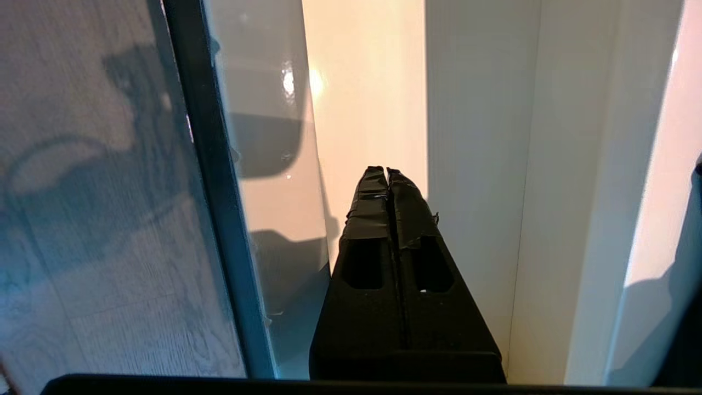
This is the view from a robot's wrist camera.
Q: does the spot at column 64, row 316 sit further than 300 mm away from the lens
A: yes
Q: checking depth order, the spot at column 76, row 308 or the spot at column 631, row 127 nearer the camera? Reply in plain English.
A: Between the spot at column 76, row 308 and the spot at column 631, row 127, the lens is nearest to the spot at column 631, row 127.
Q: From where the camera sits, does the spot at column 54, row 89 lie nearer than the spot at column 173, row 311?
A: yes
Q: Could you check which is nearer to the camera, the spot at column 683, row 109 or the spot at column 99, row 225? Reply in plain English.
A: The spot at column 683, row 109 and the spot at column 99, row 225 differ in depth, and the closer of them is the spot at column 683, row 109.
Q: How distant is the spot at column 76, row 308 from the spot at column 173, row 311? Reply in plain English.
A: The real-world distance between the spot at column 173, row 311 and the spot at column 76, row 308 is approximately 122 mm.
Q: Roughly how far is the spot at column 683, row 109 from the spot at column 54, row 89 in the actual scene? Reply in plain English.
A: The distance of the spot at column 683, row 109 from the spot at column 54, row 89 is about 552 mm.
